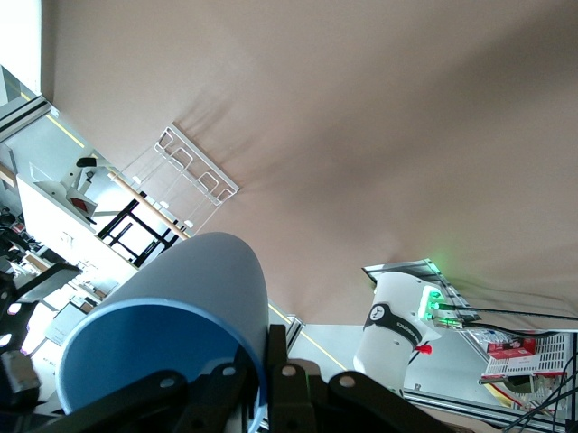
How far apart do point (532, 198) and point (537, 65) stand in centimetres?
20.7

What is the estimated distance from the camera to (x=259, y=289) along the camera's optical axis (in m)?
0.164

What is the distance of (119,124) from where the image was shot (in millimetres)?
939

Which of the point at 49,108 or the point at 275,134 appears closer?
the point at 275,134

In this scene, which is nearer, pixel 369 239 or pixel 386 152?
pixel 386 152

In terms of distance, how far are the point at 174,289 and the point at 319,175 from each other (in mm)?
605

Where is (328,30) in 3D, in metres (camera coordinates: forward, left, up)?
(0.483, -0.051, 0.262)

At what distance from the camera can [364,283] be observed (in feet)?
3.051

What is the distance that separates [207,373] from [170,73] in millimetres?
667

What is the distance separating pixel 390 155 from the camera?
23.18 inches

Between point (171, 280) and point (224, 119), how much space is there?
641mm

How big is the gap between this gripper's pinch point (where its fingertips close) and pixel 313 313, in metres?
1.123

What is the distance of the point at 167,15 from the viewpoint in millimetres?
599

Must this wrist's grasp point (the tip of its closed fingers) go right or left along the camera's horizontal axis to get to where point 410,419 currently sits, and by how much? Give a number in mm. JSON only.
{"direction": "right", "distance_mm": 43}

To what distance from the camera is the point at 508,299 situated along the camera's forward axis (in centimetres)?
70.6

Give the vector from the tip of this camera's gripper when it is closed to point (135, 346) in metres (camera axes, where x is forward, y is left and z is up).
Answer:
(0.008, 0.066, -0.004)

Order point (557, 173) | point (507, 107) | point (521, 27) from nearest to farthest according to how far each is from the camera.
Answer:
1. point (521, 27)
2. point (507, 107)
3. point (557, 173)

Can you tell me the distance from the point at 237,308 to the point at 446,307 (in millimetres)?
745

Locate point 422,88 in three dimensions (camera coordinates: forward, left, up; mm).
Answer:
(480, -181, 179)

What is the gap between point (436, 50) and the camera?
0.435 metres

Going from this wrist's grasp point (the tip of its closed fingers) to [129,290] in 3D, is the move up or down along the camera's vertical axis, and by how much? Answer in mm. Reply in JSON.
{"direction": "up", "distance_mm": 34}

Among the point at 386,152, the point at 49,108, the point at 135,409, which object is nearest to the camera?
the point at 135,409

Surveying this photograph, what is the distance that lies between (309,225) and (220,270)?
27.97 inches

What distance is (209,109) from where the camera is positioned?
28.48 inches

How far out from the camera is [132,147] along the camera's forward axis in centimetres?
99.8

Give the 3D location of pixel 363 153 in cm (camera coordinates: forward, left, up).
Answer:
(61.4, -12.7, 11.3)

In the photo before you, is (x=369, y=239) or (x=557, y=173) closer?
(x=557, y=173)
